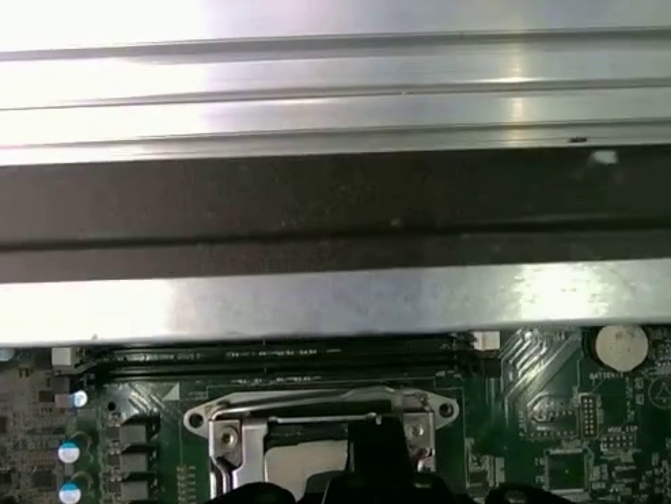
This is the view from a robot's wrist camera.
<question>Along the viewing direction, how far away is the point at column 49, row 34?
[A] 7.8 centimetres
[B] 22.6 centimetres
[C] 13.3 centimetres</question>
<answer>[B]</answer>
<question>The point at column 44, row 366 from the point at column 18, row 76, distance?
[A] 43.9 centimetres
[B] 12.4 centimetres
[C] 6.6 centimetres
[D] 23.3 centimetres</question>
<answer>[B]</answer>
<question>In the actual world, the point at column 417, row 401 is how far from the point at column 49, row 34?
[A] 21.3 centimetres
[B] 14.1 centimetres
[C] 32.3 centimetres
[D] 48.7 centimetres</question>
<answer>[A]</answer>
<question>The point at column 651, row 78 from the point at column 216, row 412, distance?
[A] 44.9 centimetres
[B] 11.6 centimetres
[C] 22.8 centimetres
[D] 5.9 centimetres</question>
<answer>[C]</answer>
<question>Would the point at column 44, row 366 be more than 40 centimetres from the camera in this shot?
[A] No
[B] Yes</question>
<answer>[A]</answer>
<question>At what distance from the camera does the point at column 417, row 401 appear?
[A] 32.6 centimetres
[B] 20.2 centimetres
[C] 12.5 centimetres</question>
<answer>[B]</answer>
